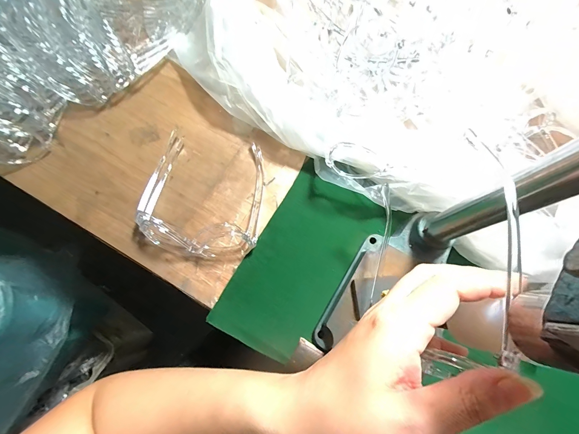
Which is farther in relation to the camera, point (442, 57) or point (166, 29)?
point (166, 29)

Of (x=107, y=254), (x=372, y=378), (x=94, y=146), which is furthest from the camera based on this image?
(x=107, y=254)

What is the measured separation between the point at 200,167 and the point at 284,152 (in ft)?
0.380

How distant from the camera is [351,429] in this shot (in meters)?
0.128

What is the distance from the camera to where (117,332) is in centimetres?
82.4

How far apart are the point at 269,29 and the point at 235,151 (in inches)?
7.17

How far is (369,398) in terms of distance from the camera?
0.420 feet

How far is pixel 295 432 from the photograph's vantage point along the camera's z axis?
5.61 inches

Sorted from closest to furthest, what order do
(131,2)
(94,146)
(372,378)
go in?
(372,378), (94,146), (131,2)

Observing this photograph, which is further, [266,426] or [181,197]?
[181,197]

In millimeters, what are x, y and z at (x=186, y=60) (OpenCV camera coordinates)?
(-146, -222, 405)

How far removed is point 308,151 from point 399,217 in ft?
0.464

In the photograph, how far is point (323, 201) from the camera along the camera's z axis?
1.212 ft

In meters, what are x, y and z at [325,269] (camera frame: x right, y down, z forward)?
(0.045, 0.064, 0.349)

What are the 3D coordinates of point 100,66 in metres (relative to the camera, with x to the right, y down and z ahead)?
(-0.245, -0.195, 0.370)

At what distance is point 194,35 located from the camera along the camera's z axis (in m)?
0.417

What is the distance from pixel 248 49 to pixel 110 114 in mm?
209

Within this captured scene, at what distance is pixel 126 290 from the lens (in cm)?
78.2

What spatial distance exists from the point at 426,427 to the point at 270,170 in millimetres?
314

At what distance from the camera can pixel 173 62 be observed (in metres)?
0.423

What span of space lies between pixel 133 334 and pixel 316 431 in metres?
0.902

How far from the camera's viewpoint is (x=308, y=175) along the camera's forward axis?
0.375 meters

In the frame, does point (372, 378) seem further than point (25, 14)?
No
